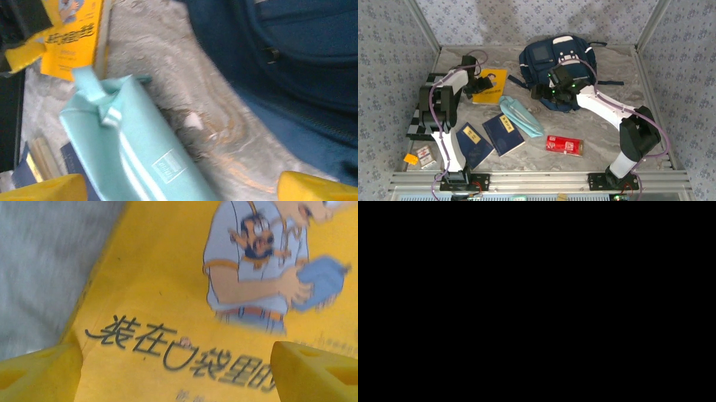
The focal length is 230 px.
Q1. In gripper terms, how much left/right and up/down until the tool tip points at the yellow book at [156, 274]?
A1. 1 cm to the left / 3 cm up

